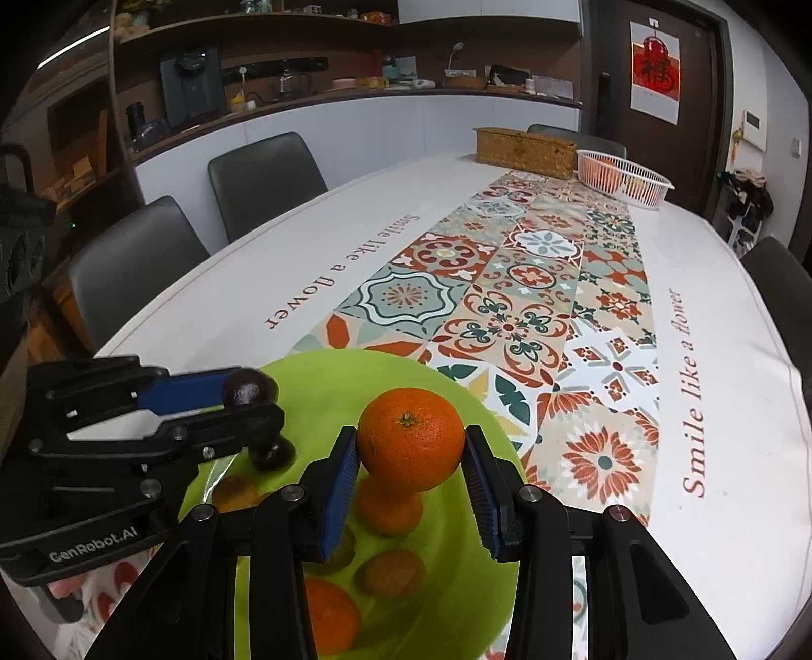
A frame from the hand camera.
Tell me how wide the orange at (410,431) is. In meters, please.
0.038

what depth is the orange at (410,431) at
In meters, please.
0.100

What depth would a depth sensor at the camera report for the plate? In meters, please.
0.104

